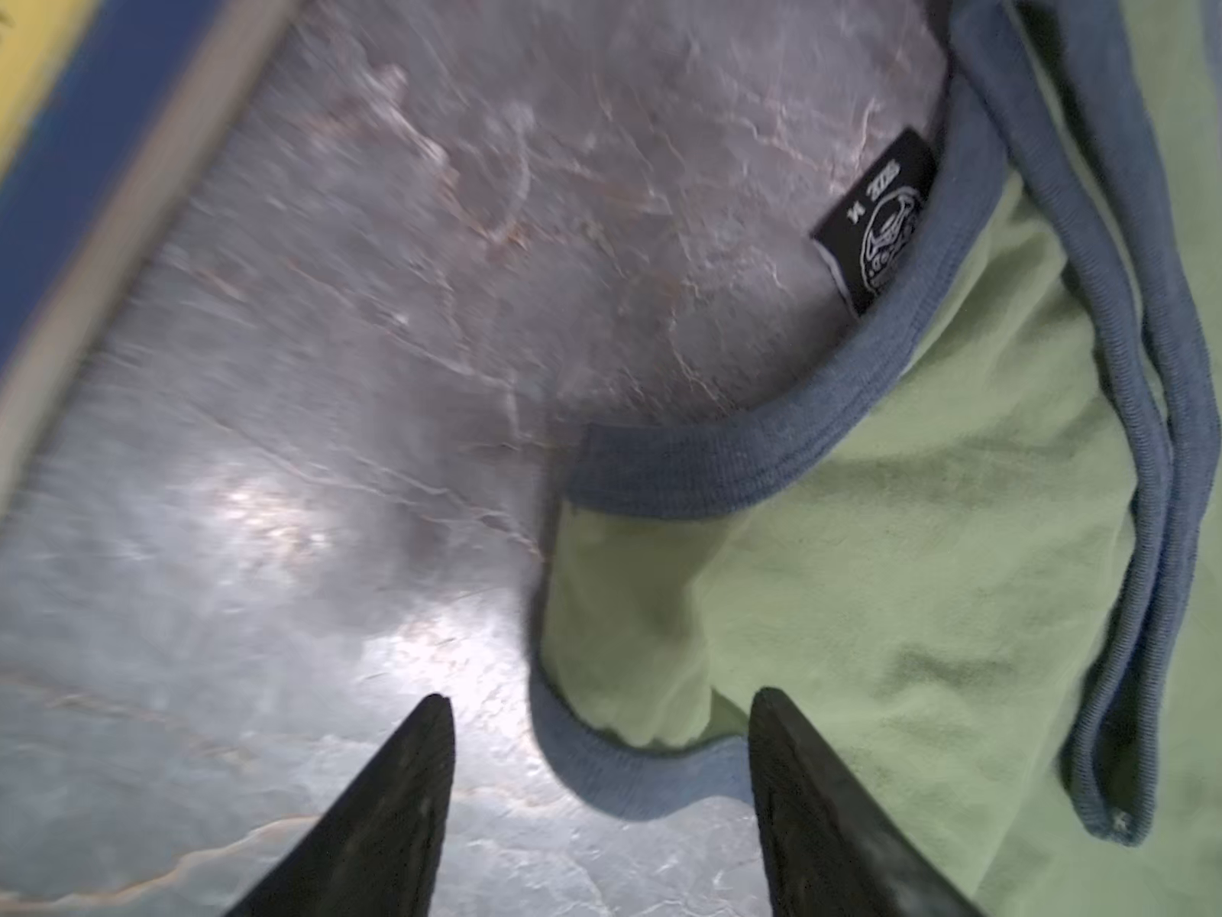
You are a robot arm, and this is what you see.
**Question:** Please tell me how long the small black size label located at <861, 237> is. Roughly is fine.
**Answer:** around 4 centimeters

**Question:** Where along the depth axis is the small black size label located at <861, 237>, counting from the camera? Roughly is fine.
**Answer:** around 13 centimeters

